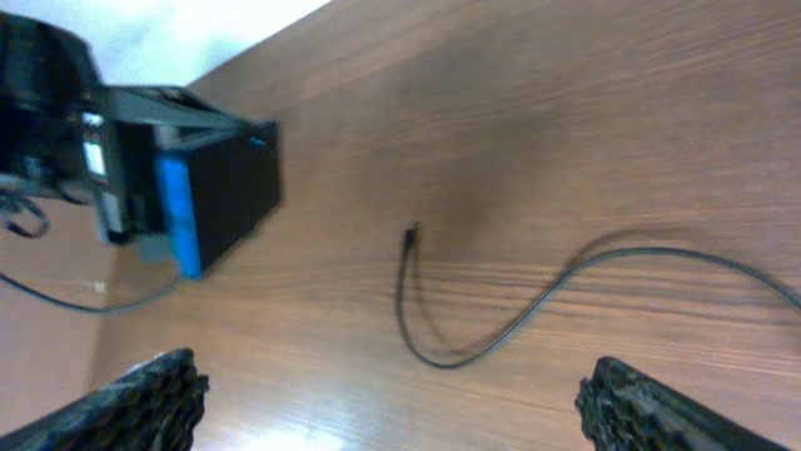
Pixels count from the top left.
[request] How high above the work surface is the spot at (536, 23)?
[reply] 0.0 inches.
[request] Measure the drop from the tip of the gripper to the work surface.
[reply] 9.5 inches.
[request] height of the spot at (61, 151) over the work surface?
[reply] 10.1 inches.
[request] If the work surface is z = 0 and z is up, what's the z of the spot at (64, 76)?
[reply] 10.4 inches.
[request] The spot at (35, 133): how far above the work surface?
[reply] 10.6 inches.
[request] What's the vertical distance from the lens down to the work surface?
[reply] 12.6 inches.
